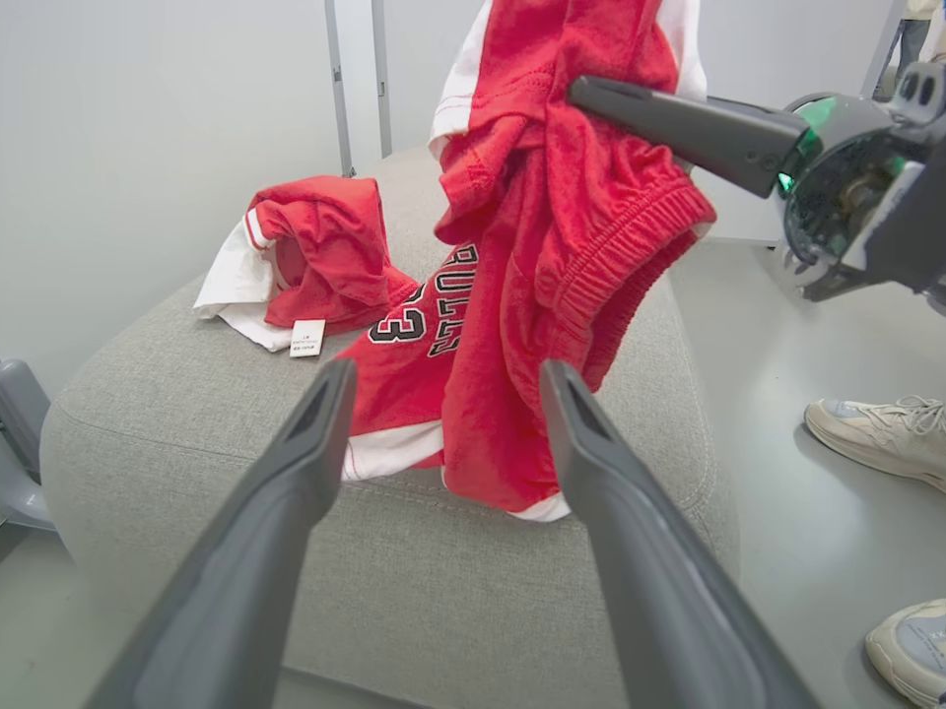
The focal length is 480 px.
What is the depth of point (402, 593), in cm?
30.9
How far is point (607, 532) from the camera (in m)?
0.069
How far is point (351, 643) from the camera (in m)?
0.353
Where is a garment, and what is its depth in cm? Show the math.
Pixel: (303, 269)
Opposite edges: (275, 186), (311, 318)
Size in pixels = √((311 - 275)² + (318 - 186)²) = 137 px
True size ≈ 11.0 cm
Distance from the camera = focal length × true size / size in pixels = 480 × 11.0 / 137 = 38.5 cm
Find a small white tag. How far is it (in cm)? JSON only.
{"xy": [307, 328], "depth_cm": 37.9}
